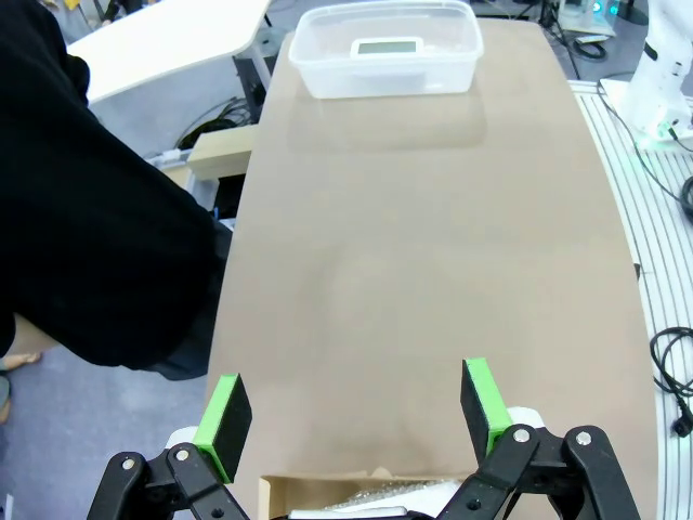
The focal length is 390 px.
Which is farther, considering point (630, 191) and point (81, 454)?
point (81, 454)

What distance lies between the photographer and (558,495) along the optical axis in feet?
0.279

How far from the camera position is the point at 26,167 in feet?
1.112

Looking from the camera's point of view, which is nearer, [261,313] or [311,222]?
[261,313]

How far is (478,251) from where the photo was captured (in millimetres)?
512

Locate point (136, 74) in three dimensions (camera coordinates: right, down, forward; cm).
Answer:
(-59.3, -53.5, 89.2)

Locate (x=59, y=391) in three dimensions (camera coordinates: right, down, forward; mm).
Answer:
(-1522, 654, 1585)

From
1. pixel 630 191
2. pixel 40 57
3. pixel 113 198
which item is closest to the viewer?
pixel 40 57

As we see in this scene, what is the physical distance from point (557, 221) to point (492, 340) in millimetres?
205

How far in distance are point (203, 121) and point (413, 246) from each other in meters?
2.022

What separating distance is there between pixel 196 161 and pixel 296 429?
147.9 cm

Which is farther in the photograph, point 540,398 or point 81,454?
point 81,454

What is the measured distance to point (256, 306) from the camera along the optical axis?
20.81 inches

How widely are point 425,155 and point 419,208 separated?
101 millimetres

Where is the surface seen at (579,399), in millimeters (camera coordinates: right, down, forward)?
(282, 162, 407)

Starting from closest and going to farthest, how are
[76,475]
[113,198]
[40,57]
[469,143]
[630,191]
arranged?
[40,57] → [113,198] → [469,143] → [630,191] → [76,475]

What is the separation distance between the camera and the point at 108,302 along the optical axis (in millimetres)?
514

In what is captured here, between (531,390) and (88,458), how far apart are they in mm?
1922

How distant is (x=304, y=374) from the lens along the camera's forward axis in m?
0.479

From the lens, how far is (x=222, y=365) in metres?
0.499

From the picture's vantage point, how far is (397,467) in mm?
413

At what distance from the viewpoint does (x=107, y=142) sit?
46.7 cm

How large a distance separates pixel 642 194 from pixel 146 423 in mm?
1888
